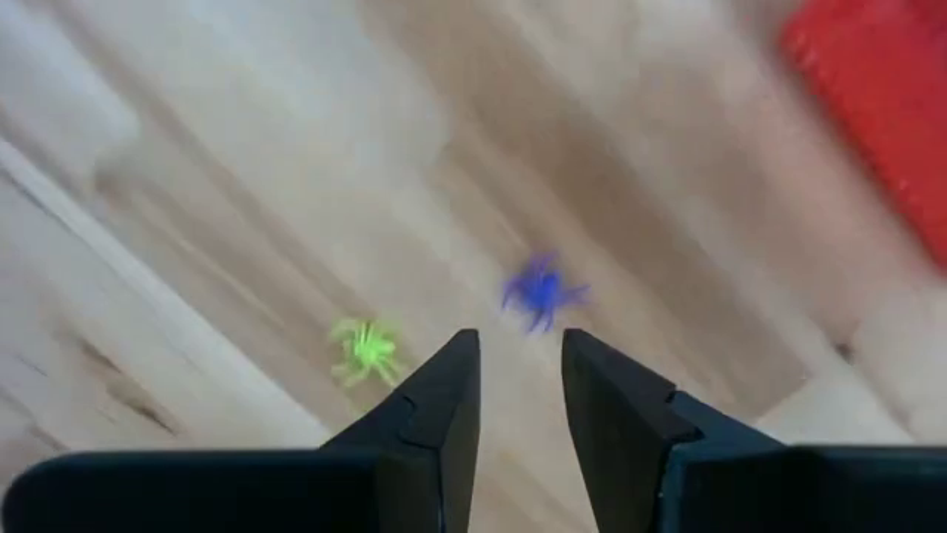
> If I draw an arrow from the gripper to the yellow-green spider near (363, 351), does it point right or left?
left
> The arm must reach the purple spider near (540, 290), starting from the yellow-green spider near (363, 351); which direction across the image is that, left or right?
right
